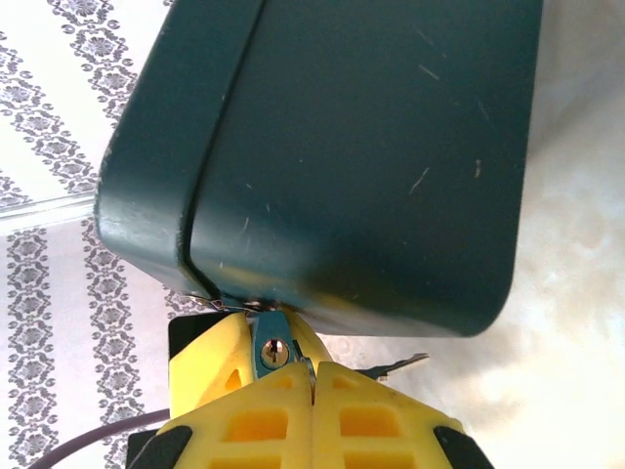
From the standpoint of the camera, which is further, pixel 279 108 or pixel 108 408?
pixel 108 408

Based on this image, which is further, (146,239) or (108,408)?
(108,408)

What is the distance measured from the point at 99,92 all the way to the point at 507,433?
0.67 metres

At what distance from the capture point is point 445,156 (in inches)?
2.98

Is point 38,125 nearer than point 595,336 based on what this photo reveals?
No

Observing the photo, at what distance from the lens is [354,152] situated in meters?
0.07

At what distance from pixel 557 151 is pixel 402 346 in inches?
7.71

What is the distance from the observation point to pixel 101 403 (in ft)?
2.13

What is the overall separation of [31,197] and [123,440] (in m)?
0.49

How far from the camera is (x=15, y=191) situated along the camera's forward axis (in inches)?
28.11

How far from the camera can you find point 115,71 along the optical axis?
0.57 meters

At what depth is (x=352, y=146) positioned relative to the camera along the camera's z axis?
2.83 inches

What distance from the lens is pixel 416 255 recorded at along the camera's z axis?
7.1 cm

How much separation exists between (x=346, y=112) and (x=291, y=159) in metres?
0.01

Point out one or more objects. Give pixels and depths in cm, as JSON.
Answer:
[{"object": "padlock", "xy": [274, 353], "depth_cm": 11.2}, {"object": "key", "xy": [312, 379], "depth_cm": 8.1}]

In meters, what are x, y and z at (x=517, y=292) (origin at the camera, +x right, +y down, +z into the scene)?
(0.084, 0.022, 0.157)

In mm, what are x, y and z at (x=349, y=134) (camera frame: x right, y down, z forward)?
(7, -20, 73)

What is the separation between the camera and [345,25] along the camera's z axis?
77mm
